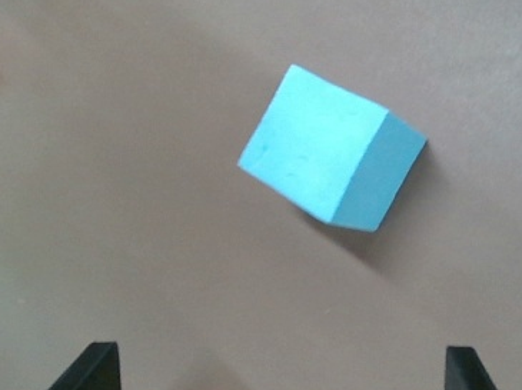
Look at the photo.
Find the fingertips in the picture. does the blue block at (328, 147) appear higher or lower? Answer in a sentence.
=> The blue block at (328, 147) is higher in the picture.
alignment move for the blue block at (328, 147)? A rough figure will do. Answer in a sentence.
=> Before approaching the blue block at (328, 147), the arm must first move 1 centimetre right and 5 centimetres up.
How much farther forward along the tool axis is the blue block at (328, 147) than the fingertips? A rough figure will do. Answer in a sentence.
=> To be level with the blue block at (328, 147), the gripper must still advance 11 centimetres.
